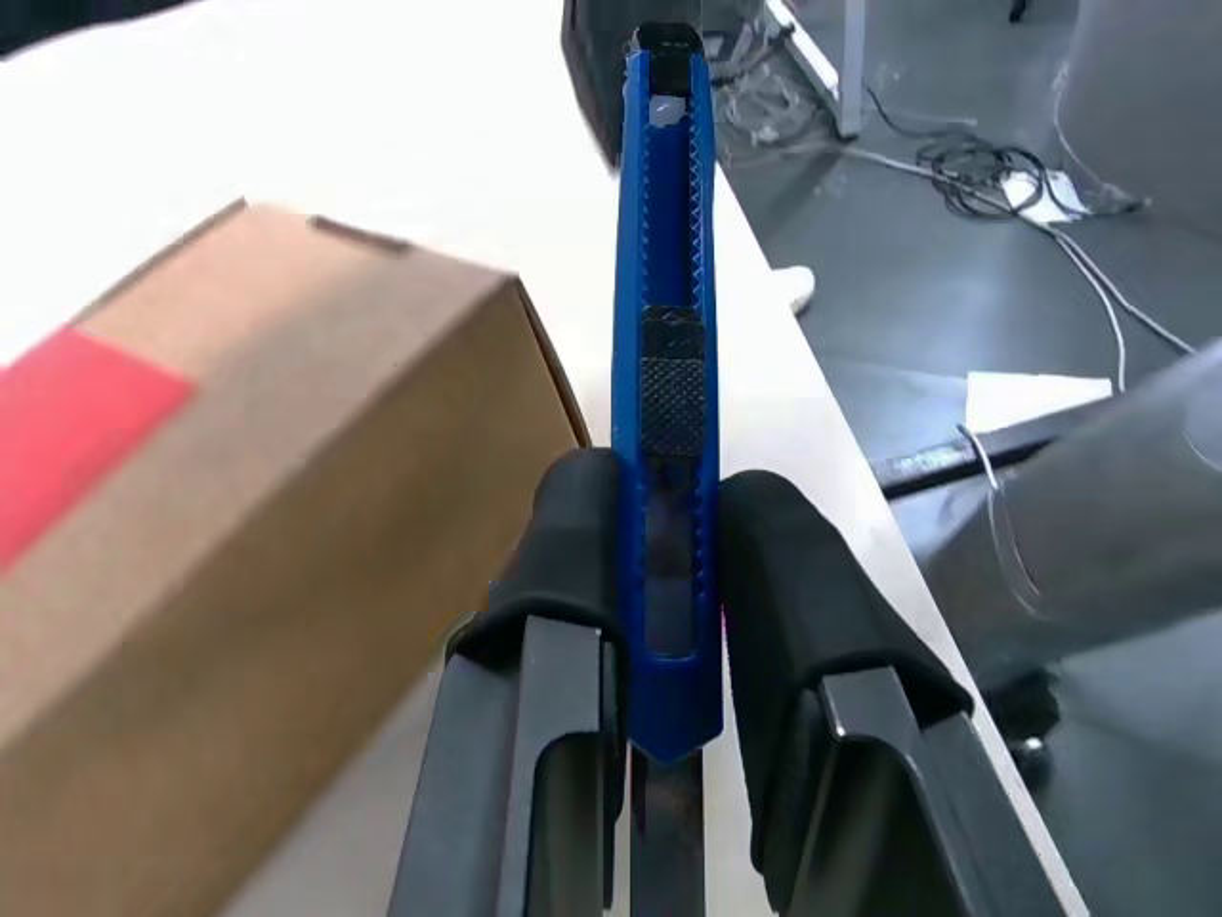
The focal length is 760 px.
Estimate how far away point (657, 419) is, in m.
0.10
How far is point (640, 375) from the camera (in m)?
0.10
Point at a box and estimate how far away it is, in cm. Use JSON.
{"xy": [277, 453], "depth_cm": 12.0}
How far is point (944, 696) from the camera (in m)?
0.06
